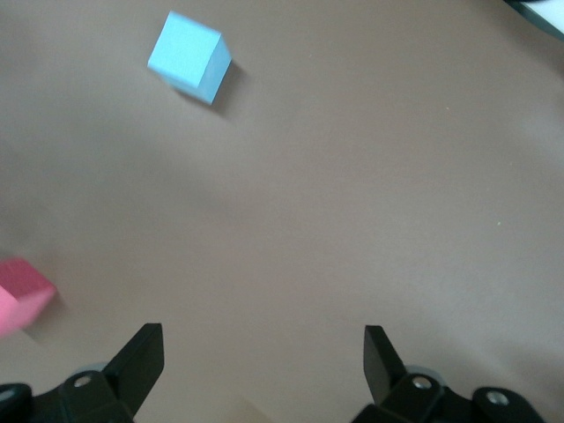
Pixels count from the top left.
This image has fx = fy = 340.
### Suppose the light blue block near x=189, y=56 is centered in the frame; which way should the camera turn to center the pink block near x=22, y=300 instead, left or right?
Left.

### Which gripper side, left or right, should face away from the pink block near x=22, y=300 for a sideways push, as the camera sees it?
Right.

